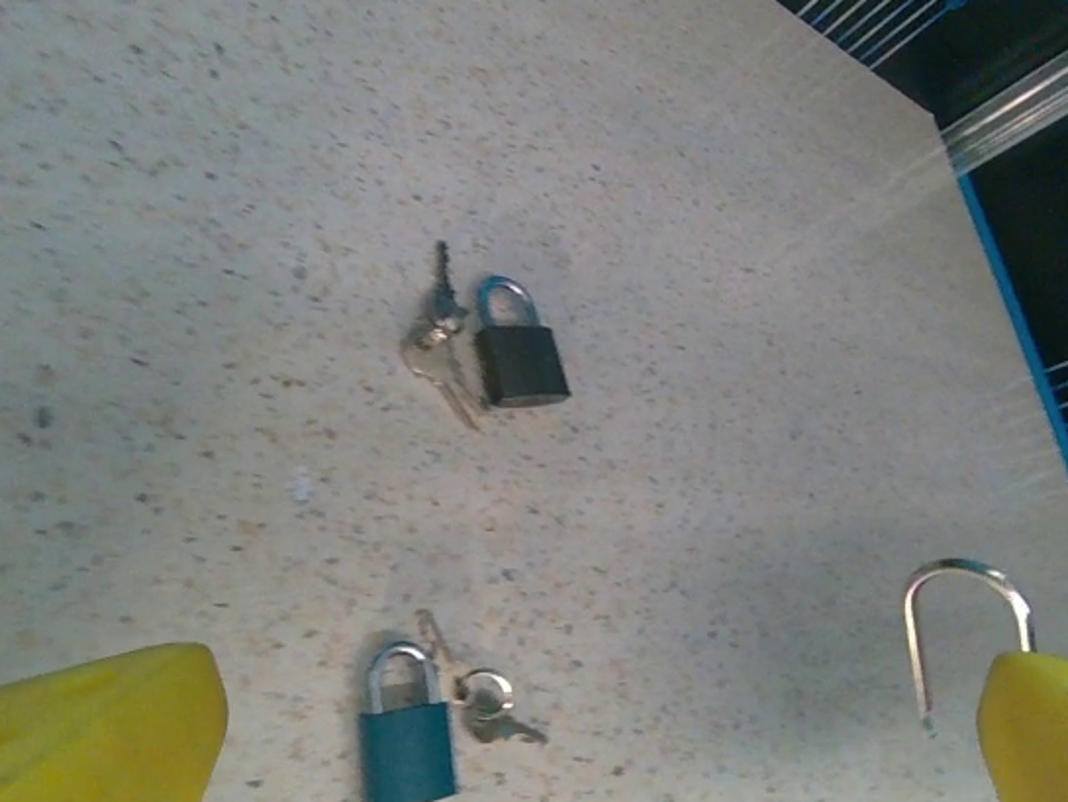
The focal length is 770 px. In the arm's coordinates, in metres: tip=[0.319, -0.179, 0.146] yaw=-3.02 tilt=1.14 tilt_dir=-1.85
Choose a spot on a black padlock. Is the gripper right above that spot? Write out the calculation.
Black padlock: pixel (520, 363)
Going straight down, the gripper lands at: (240, 761)
Offset right in the image ≈ 0.063 m
Offset up in the image ≈ 0.133 m
Image right, in the arm's axes = (cos(yaw), sin(yaw)) = (cos(-3.02), sin(-3.02)) = (-0.993, -0.121)
Image up, in the arm's axes = (-sin(yaw), cos(yaw)) = (0.121, -0.993)
Move = offset right * image right + offset up * image up = 0.063 * (-0.993, -0.121) + 0.133 * (0.121, -0.993) = (-0.046, -0.140) m
New position = tip + move = (0.319, -0.179) + (-0.046, -0.140) = (0.273, -0.319) m
Distance to move = sqrt((-0.046)^2 + (-0.140)^2) = 0.147 m
Lined up (within 0.02 m)? 0.147 >= 0.02, so no
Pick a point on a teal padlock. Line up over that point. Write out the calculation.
Teal padlock: pixel (406, 744)
Going straight down, the gripper lands at: (240, 761)
Offset right in the image ≈ 0.038 m
Offset up in the image ≈ 0.005 m
Image right, in the arm's axes = (cos(yaw), sin(yaw)) = (cos(-3.02), sin(-3.02)) = (-0.993, -0.121)
Image up, in the arm's axes = (-sin(yaw), cos(yaw)) = (0.121, -0.993)
Move = offset right * image right + offset up * image up = 0.038 * (-0.993, -0.121) + 0.005 * (0.121, -0.993) = (-0.037, -0.010) m
New position = tip + move = (0.319, -0.179) + (-0.037, -0.010) = (0.282, -0.189) m
Distance to move = sqrt((-0.037)^2 + (-0.010)^2) = 0.038 m
Lined up before moving (within 0.02 m)? 0.038 >= 0.02, so no
